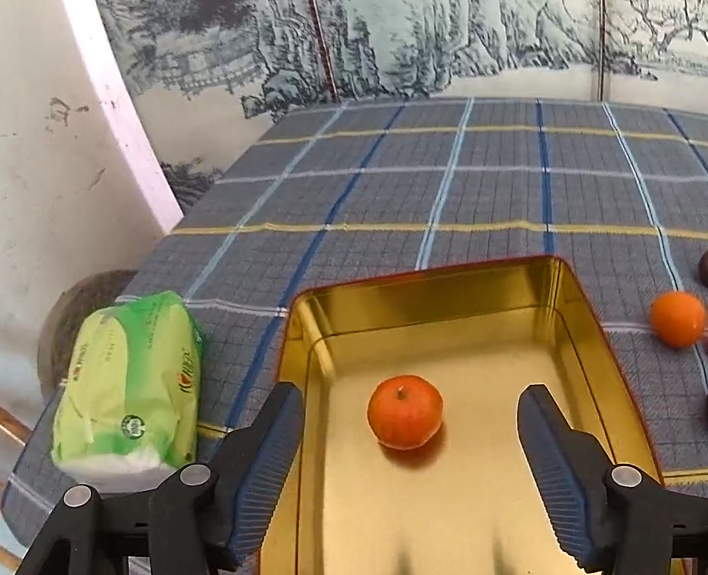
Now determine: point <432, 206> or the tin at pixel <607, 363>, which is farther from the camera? Point <432, 206>
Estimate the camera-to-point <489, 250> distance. 333 mm
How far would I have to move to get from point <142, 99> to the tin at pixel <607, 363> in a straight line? 1001 mm
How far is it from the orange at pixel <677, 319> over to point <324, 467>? 235 mm
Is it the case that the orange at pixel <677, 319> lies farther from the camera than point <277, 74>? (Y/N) N
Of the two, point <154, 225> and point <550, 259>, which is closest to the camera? Point <550, 259>
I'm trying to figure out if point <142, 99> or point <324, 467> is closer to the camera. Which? Point <324, 467>
